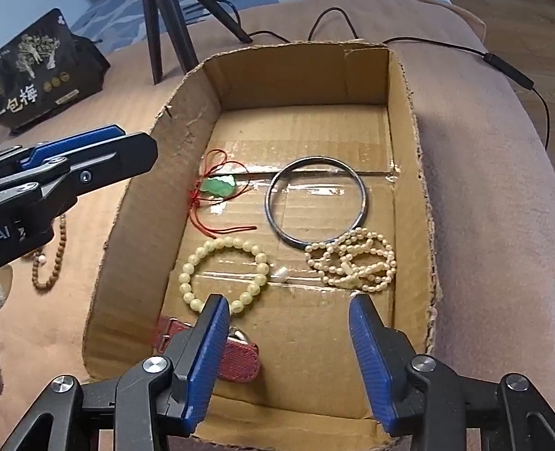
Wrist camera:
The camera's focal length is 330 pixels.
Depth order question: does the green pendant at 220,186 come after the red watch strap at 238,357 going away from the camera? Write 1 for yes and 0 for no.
1
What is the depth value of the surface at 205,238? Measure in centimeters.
23.7 cm
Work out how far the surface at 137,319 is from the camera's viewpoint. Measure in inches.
7.6 in
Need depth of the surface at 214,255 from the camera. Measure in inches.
9.0 in
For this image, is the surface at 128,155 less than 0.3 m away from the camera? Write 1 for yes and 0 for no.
1
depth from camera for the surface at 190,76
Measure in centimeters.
24.5 cm
